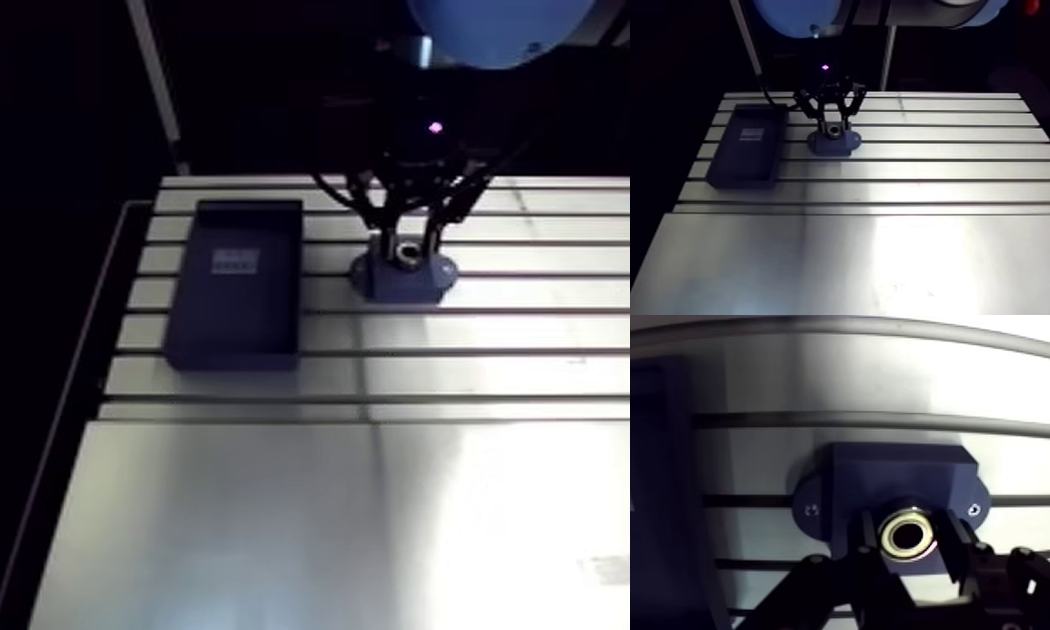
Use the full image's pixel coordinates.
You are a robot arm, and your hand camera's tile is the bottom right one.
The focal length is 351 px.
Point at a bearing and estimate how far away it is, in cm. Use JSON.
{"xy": [907, 537], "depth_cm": 17.9}
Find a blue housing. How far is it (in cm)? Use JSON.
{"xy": [900, 470], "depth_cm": 16.9}
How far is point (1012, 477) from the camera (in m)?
0.203
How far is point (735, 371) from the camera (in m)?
0.164
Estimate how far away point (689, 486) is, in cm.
18.4
